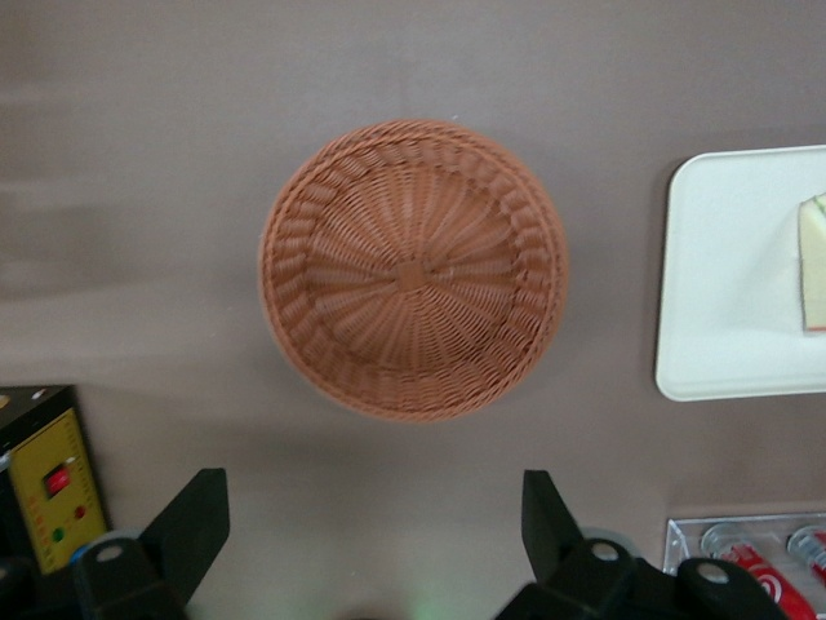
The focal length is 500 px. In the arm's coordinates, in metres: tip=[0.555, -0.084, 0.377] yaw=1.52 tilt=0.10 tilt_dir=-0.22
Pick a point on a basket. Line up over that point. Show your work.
Basket: at (414, 252)
Going straight down, the gripper lands at: (408, 275)
Gap right in the image ≈ 0.008 m
Gap up in the image ≈ 0.023 m
Image right, in the arm's axes = (cos(yaw), sin(yaw)) = (cos(1.52), sin(1.52)) = (0.051, 0.999)
Image up, in the arm's axes = (-sin(yaw), cos(yaw)) = (-0.999, 0.051)
Move = gap right · image right + gap up · image up = 0.008 · (0.051, 0.999) + 0.023 · (-0.999, 0.051) = (-0.023, 0.009) m
New position = tip + move = (0.555, -0.084) + (-0.023, 0.009) = (0.532, -0.075) m
Distance to move = √((-0.023)² + 0.009²) = 0.025 m
Already lined up (within 0.02 m)? 0.025 ≥ 0.02, so no
